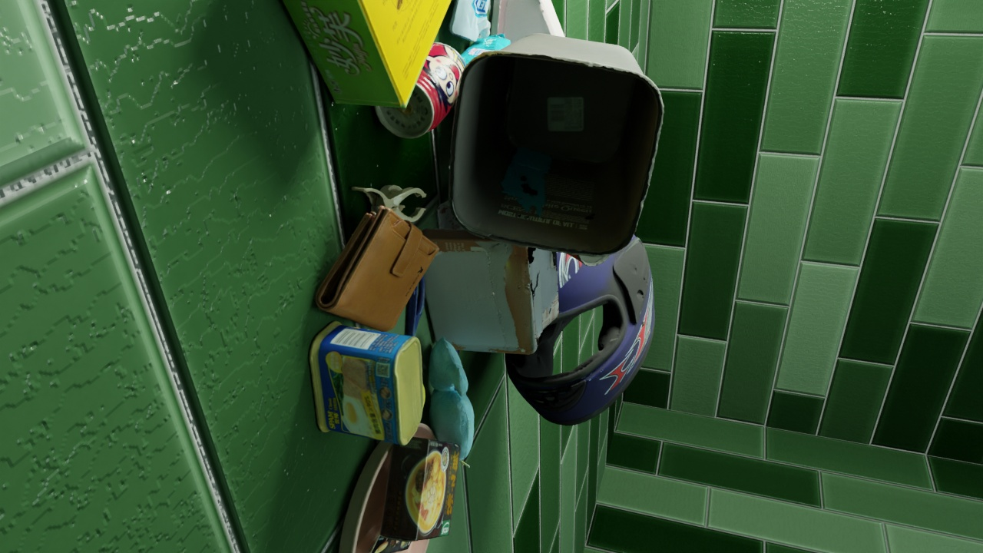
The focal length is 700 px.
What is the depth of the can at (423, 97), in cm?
68.3
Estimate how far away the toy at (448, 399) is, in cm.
86.7
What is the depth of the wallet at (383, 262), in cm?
66.4
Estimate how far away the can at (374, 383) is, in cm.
63.6
